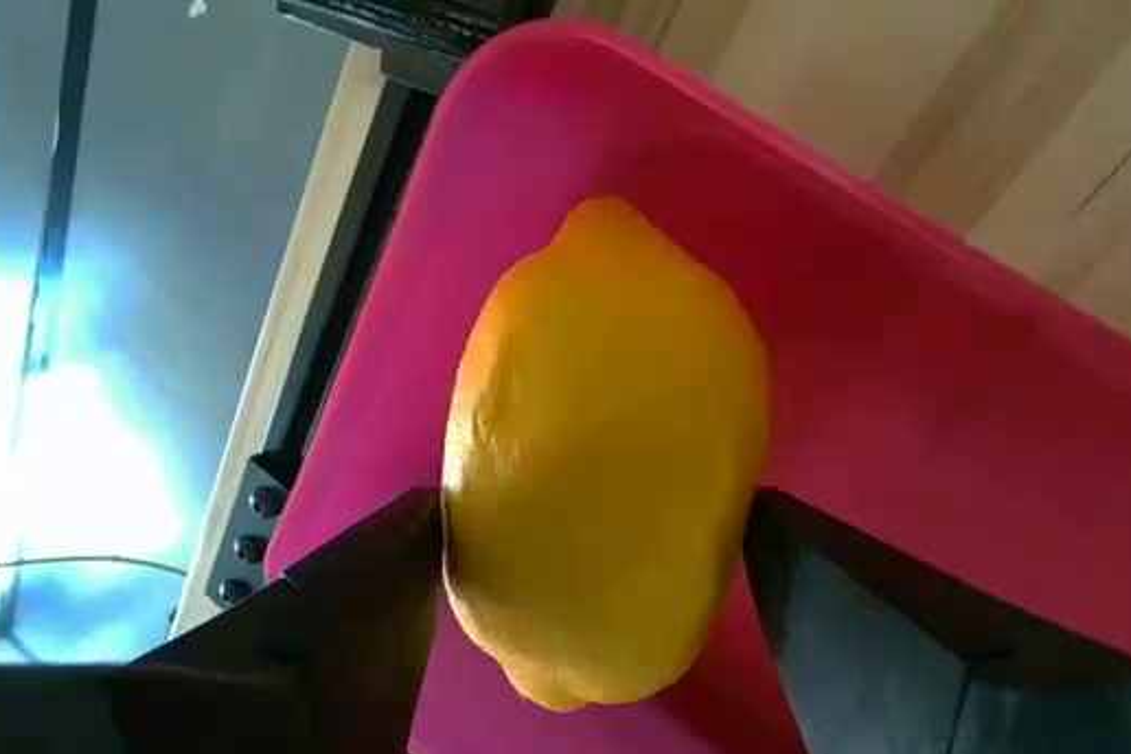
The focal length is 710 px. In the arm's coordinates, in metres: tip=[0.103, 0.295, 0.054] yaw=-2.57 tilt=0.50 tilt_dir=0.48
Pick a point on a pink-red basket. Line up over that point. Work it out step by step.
Pink-red basket: pixel (972, 307)
Going straight down, the gripper lands at: (602, 524)
Offset right in the picture: about 0.046 m
Offset up in the picture: about 0.031 m
Picture right, in the arm's axes = (cos(yaw), sin(yaw)) = (cos(-2.57), sin(-2.57)) = (-0.841, -0.541)
Picture up, in the arm's axes = (-sin(yaw), cos(yaw)) = (0.541, -0.841)
Move = offset right * picture right + offset up * picture up = 0.046 * (-0.841, -0.541) + 0.031 * (0.541, -0.841) = (-0.022, -0.051) m
New position = tip + move = (0.103, 0.295) + (-0.022, -0.051) = (0.081, 0.244) m
Length of the move = sqrt((-0.022)^2 + (-0.051)^2) = 0.056 m
Lined up to begin with (within 0.02 m)? 0.056 >= 0.02, so no
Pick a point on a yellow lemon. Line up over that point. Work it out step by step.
Yellow lemon: pixel (603, 448)
Going straight down, the gripper lands at: (602, 524)
Offset right in the picture: about 0.007 m
Offset up in the picture: about 0.018 m
Picture right, in the arm's axes = (cos(yaw), sin(yaw)) = (cos(-2.57), sin(-2.57)) = (-0.841, -0.541)
Picture up, in the arm's axes = (-sin(yaw), cos(yaw)) = (0.541, -0.841)
Move = offset right * picture right + offset up * picture up = 0.007 * (-0.841, -0.541) + 0.018 * (0.541, -0.841) = (0.004, -0.019) m
New position = tip + move = (0.103, 0.295) + (0.004, -0.019) = (0.107, 0.276) m
Length of the move = sqrt(0.004^2 + (-0.019)^2) = 0.019 m
Lined up to begin with (within 0.02 m)? 0.019 < 0.02, so yes
